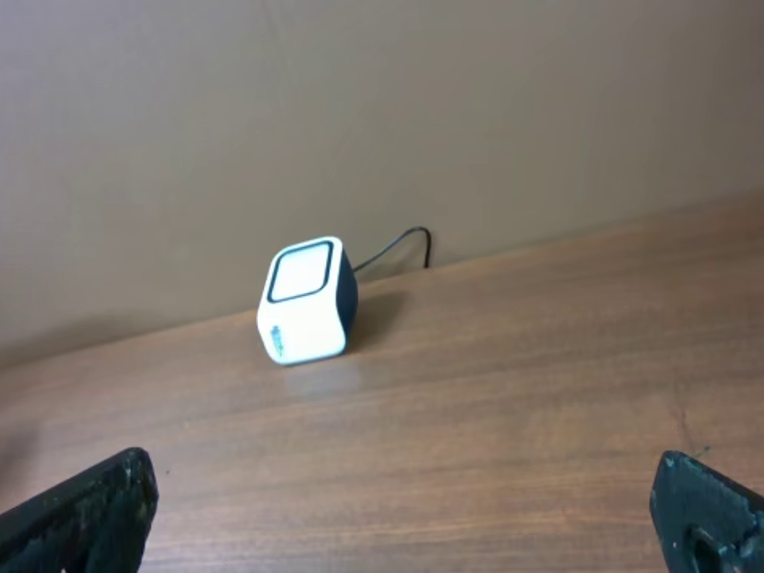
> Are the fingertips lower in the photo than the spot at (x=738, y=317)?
Yes.
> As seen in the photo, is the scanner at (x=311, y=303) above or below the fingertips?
Above.
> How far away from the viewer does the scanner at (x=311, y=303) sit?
~0.513 m.
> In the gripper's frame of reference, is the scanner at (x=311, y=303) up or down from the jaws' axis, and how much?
0.158 m down.
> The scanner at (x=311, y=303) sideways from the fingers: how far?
0.095 m to the left.
